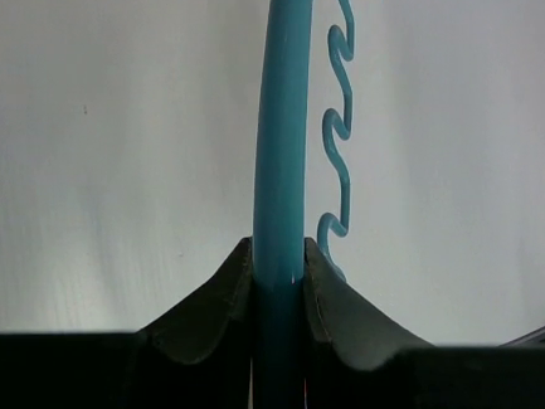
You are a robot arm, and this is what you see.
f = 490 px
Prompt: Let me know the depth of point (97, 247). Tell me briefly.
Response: Roughly 32.3cm.

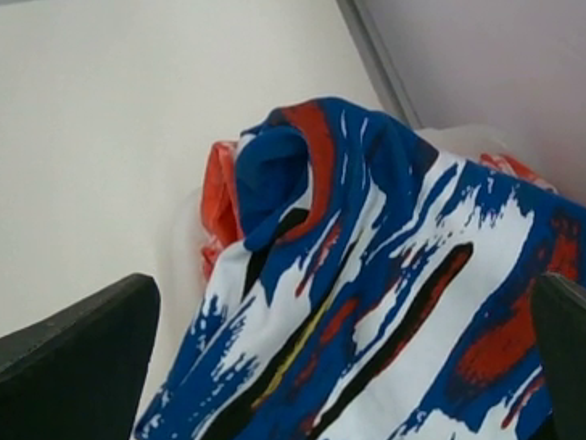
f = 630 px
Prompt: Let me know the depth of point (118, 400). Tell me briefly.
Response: Roughly 12.8cm.

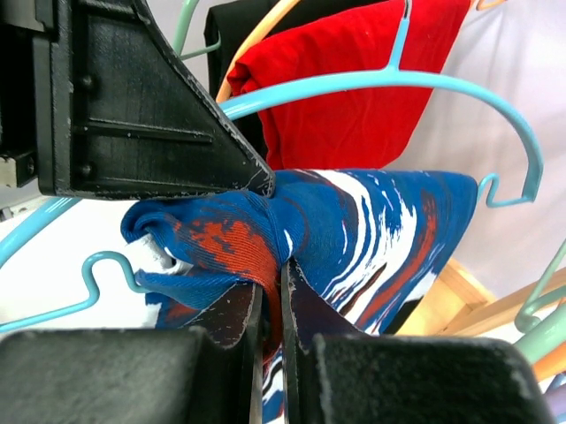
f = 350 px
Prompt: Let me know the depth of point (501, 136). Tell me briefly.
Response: Roughly 53.0cm.

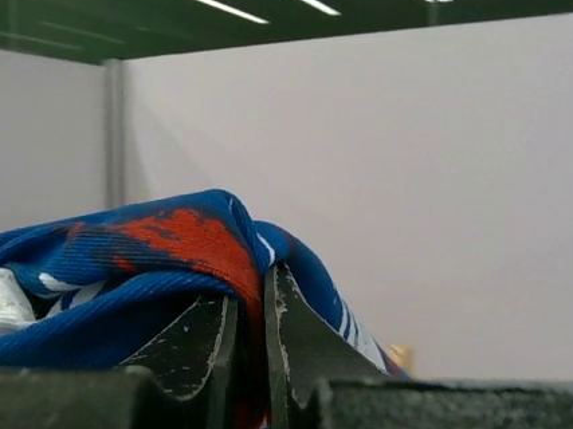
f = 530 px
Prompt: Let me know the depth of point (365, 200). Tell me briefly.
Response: Roughly 70.8cm.

